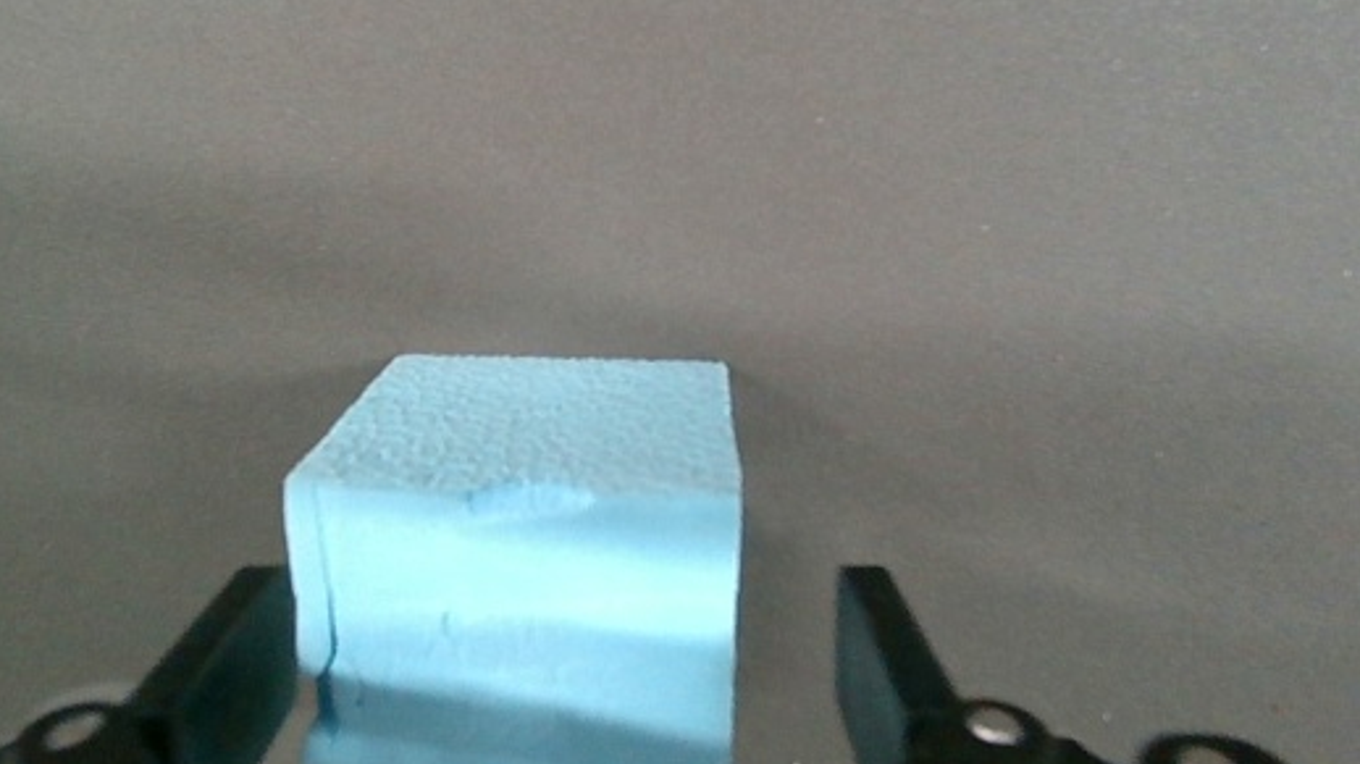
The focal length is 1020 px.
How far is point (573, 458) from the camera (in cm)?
13.5
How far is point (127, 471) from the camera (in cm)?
18.2
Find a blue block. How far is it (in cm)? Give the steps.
Pixel: (513, 523)
Endpoints: (297, 616), (733, 616)
Apparent span = 733 - 297 = 436 px
True span ≈ 5.4 cm
Depth = focal length × true span / apparent span = 1020 × 5.4 / 436 = 12.6 cm
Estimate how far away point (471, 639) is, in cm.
12.5
